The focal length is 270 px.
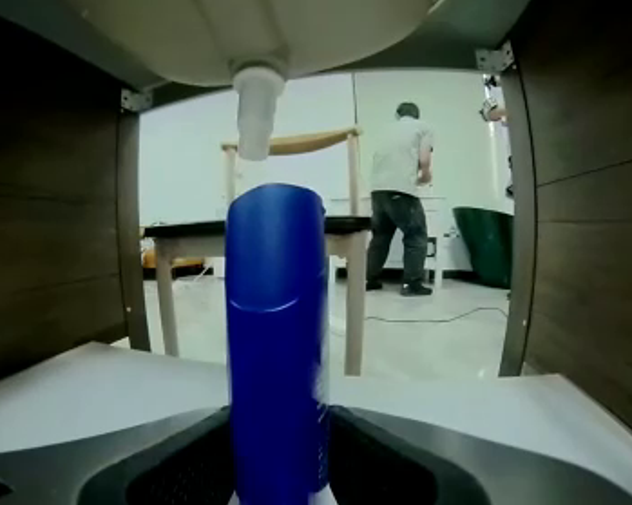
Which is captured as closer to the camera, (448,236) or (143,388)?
(143,388)

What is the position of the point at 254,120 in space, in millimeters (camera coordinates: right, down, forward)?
(-58, -130, 251)

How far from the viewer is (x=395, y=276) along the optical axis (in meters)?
2.332

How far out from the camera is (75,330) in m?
0.337

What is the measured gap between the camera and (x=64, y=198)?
327mm

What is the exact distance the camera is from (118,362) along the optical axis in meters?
0.302

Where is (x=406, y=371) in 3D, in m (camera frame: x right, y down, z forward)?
(0.271, 0.345, 0.742)

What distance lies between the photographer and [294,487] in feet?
0.229

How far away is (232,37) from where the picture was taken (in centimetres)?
22.1

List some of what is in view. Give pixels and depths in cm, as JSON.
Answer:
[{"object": "blue bottle", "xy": [276, 364], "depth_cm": 7.3}]

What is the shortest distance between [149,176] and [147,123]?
737 millimetres

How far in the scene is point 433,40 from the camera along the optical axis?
15.29 inches

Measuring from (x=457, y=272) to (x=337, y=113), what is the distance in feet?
6.496

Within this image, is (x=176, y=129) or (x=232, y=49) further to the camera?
(x=176, y=129)

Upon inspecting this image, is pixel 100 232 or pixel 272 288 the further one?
pixel 100 232

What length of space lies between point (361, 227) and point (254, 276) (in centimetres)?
30.1

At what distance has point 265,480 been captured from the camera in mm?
69

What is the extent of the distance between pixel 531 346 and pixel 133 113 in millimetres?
829
